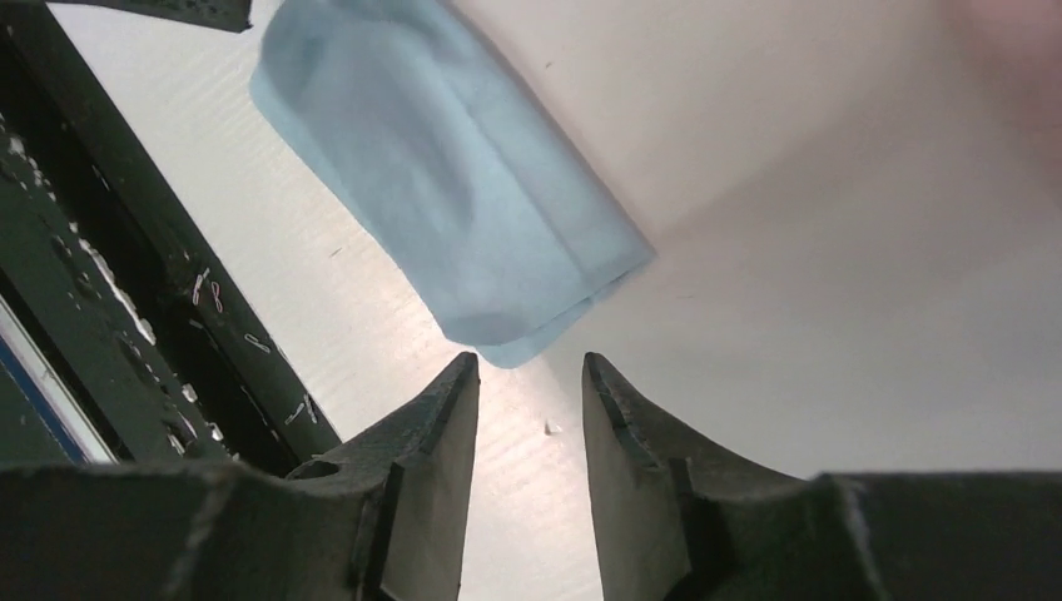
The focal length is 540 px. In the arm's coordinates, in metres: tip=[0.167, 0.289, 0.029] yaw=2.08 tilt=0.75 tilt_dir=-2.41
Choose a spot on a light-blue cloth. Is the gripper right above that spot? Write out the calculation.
Light-blue cloth: pixel (385, 90)
Going straight down, the gripper lands at: (547, 337)
Error right in the image: about -0.055 m
Error up in the image: about 0.080 m
Image right, in the arm's axes = (cos(yaw), sin(yaw)) = (cos(2.08), sin(2.08)) = (-0.487, 0.873)
Image up, in the arm's axes = (-sin(yaw), cos(yaw)) = (-0.873, -0.487)
Move = error right * image right + error up * image up = -0.055 * (-0.487, 0.873) + 0.080 * (-0.873, -0.487) = (-0.043, -0.087) m
Target = tip + move = (0.167, 0.289) + (-0.043, -0.087) = (0.124, 0.202) m
Distance to move = sqrt((-0.043)^2 + (-0.087)^2) = 0.097 m
Lined up (within 0.02 m)? 0.097 >= 0.02, so no
